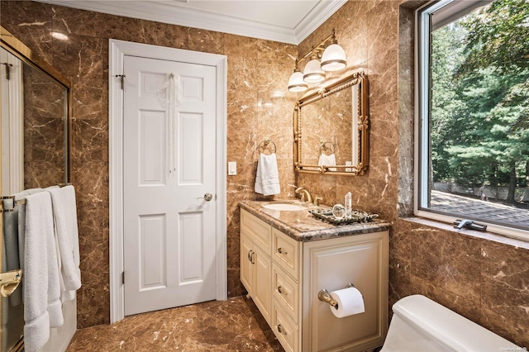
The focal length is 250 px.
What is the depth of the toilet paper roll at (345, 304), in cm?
125.9
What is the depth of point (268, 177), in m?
2.32
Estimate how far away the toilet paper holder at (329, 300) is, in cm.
130.5
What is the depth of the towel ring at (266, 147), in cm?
243.4
